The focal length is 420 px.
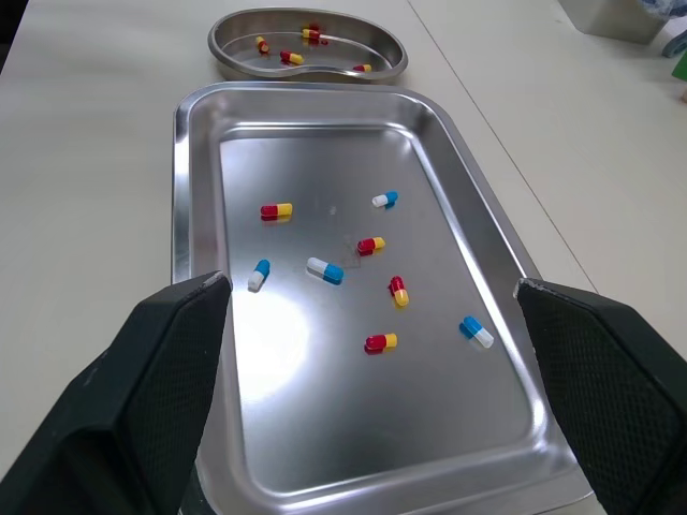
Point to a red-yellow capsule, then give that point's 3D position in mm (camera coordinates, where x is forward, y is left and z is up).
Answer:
(369,246), at (269, -17, 9)

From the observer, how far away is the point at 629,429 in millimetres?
65

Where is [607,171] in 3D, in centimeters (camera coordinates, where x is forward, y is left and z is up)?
(37.3, -23.9, 8.1)

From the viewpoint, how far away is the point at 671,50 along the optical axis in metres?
0.541

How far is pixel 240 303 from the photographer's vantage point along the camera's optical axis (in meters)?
0.236

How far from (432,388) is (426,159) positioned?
186 mm

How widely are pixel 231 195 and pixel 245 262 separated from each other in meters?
0.055

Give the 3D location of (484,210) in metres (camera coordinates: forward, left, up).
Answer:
(0.282, -0.096, 0.033)

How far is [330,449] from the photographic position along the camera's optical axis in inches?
7.87

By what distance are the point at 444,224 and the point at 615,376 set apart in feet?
0.778

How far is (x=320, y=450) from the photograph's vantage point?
19.9cm

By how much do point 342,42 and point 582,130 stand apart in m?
0.254

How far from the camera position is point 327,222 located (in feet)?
0.924

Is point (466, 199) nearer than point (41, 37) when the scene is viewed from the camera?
Yes

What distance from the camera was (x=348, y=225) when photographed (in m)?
0.283

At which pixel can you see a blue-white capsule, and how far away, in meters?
[323, 270], 0.253 meters

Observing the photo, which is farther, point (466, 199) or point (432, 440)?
point (466, 199)

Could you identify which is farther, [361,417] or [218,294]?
[361,417]

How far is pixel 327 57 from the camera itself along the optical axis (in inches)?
15.73
